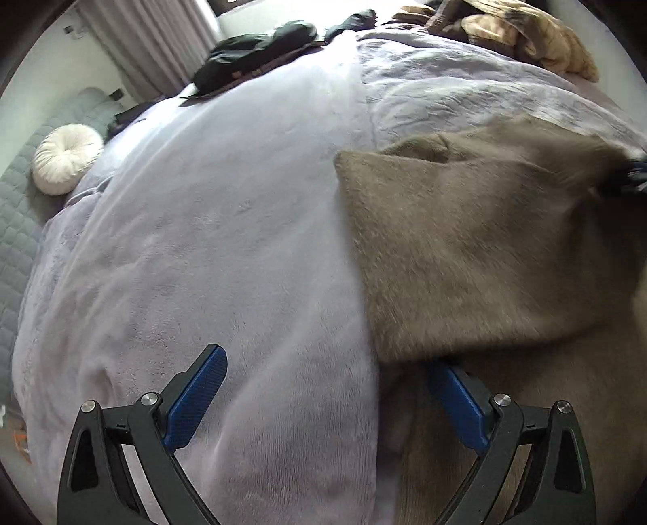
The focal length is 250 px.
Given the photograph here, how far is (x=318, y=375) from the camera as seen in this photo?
134mm

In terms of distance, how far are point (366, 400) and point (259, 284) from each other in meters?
0.111

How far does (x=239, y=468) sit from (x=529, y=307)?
0.197 m

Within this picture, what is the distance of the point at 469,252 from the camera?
131 millimetres

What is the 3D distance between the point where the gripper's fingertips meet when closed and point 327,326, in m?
0.016

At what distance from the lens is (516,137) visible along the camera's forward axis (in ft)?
0.500

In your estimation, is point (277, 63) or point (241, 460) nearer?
point (241, 460)

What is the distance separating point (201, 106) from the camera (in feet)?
1.401

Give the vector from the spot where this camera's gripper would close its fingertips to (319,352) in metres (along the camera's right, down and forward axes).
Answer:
(-0.002, 0.010, 0.009)

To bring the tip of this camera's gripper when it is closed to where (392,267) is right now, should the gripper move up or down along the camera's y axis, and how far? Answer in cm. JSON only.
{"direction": "up", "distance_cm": 3.8}

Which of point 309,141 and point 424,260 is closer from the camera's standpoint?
point 424,260

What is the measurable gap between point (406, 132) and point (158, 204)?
311 mm

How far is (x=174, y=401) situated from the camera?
71mm

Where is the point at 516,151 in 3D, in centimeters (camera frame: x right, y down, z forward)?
(16.0, -10.2, 14.5)

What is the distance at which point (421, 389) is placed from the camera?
11.9 centimetres

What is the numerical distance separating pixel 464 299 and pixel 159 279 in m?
0.252

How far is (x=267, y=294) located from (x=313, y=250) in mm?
46

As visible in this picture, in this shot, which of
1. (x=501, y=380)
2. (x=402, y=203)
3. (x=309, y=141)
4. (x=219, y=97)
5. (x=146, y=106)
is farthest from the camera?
(x=146, y=106)

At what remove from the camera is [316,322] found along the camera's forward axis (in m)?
0.150

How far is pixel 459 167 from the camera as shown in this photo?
0.527 feet

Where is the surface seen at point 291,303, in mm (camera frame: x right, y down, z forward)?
(-22, 19, 164)

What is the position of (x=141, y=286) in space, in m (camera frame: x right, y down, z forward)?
(-0.193, 0.013, 0.215)

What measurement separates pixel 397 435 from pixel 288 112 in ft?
1.198

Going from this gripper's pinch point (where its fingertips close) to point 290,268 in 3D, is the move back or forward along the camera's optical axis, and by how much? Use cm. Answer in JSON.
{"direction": "forward", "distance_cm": 4.8}

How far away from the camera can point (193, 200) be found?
9.77 inches

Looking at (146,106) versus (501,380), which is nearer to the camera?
(501,380)

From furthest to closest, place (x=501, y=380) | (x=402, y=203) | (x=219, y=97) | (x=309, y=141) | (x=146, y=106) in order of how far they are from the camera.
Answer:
(x=146, y=106) > (x=219, y=97) > (x=309, y=141) > (x=402, y=203) > (x=501, y=380)
